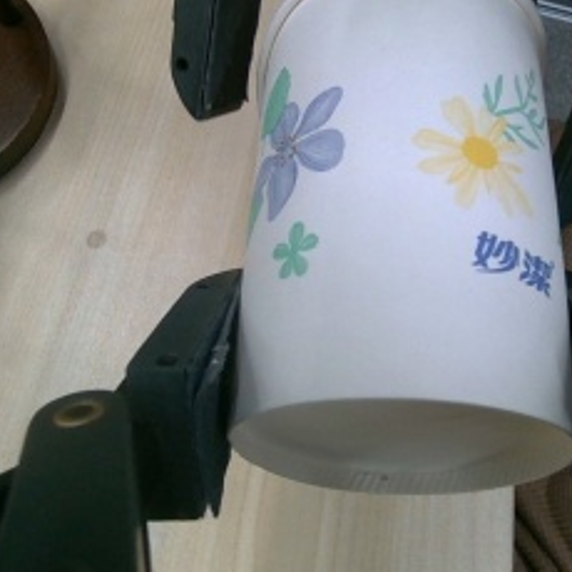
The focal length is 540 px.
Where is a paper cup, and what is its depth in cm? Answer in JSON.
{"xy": [409, 394], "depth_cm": 6.3}
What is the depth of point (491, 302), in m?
0.068
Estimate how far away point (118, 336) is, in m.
0.170
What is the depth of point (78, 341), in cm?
16.7
